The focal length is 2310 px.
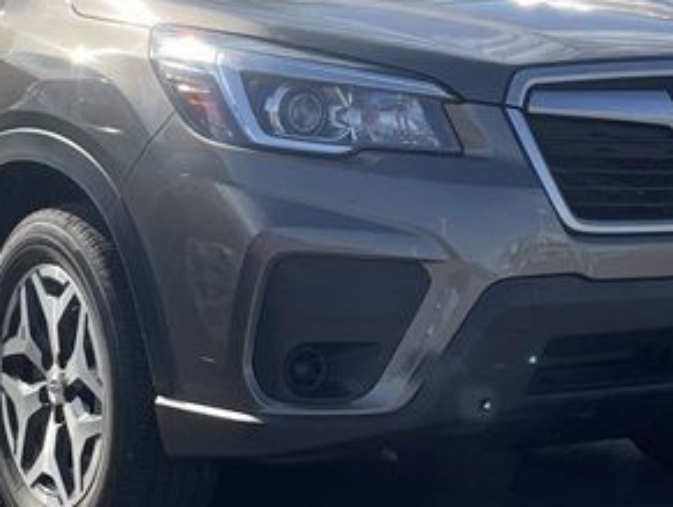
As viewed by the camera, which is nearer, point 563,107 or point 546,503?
point 563,107

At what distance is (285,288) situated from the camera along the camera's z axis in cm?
462

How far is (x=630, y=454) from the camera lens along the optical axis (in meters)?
6.58

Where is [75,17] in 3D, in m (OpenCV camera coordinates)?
(-0.59, -0.54, 5.23)

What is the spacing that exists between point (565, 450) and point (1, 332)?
1937mm

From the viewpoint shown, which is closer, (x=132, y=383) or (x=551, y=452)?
(x=132, y=383)

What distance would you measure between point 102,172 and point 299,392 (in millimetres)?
682

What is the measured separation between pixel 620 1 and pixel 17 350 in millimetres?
1664

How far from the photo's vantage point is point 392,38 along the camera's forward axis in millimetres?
4852

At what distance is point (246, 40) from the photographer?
4.88 m

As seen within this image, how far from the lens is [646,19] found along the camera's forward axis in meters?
5.22

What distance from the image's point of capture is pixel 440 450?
190 inches

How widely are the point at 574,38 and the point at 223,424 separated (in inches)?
44.2

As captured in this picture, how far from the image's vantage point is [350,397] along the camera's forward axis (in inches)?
184

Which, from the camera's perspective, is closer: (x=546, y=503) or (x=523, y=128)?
(x=523, y=128)

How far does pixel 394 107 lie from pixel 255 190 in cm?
33

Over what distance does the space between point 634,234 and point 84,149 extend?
1.21 m

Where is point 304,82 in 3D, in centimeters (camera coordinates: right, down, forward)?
(-7, -35, 476)

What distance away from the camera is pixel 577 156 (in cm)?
476

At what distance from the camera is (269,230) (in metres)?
4.62

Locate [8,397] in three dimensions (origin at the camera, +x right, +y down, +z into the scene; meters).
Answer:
(-0.76, 0.33, 5.37)
